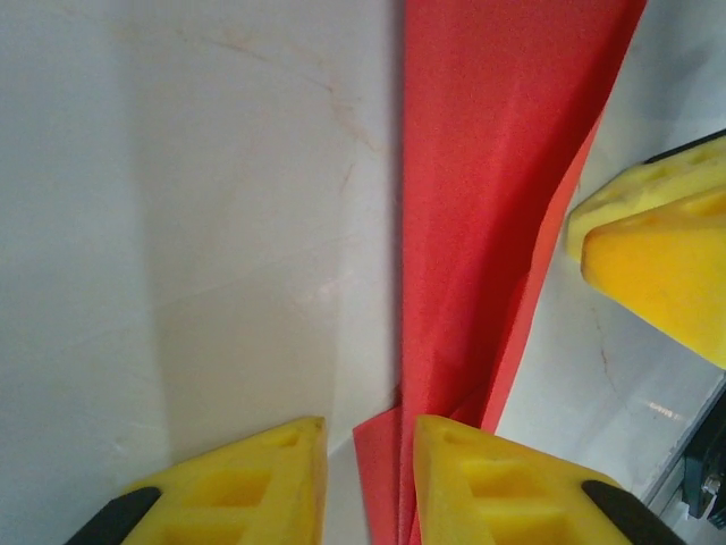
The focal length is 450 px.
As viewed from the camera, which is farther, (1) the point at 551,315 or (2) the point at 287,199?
(1) the point at 551,315

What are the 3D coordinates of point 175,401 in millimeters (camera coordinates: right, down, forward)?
(-31, 21, 73)

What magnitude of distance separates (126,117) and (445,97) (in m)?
0.06

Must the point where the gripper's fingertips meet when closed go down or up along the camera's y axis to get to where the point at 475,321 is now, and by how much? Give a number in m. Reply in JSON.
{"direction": "up", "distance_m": 0.022}

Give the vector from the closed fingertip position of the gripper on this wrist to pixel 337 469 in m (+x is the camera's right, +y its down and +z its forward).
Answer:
(-0.007, 0.009, 0.005)

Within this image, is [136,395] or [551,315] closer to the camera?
[136,395]

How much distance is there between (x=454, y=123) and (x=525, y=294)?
0.171ft

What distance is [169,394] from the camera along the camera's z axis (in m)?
0.07

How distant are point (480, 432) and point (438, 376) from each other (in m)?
0.03

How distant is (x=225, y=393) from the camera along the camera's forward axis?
0.257ft

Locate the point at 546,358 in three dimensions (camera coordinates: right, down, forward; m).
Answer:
(0.059, 0.028, 0.144)

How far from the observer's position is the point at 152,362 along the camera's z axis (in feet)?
0.23

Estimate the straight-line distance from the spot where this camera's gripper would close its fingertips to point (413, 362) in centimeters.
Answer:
1.9

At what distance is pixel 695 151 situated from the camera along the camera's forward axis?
13.2 centimetres

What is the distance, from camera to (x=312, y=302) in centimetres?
8.5

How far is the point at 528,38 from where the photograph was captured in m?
0.10

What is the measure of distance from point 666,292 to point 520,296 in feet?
0.11

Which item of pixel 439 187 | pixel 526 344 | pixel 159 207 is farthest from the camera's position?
pixel 526 344

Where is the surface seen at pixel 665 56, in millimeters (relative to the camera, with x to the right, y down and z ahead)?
(100, -72, 147)

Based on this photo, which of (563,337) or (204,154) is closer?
(204,154)

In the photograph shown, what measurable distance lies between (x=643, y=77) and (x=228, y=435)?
0.521 ft

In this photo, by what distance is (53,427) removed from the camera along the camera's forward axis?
6.3 centimetres

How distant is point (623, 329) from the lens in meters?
0.18

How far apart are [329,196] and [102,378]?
0.05 metres

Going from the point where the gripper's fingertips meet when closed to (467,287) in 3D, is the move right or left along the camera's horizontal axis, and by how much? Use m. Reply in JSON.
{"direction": "right", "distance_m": 0.023}

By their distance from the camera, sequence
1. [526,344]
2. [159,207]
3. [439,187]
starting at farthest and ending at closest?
1. [526,344]
2. [439,187]
3. [159,207]

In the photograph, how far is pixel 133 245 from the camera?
2.53 inches
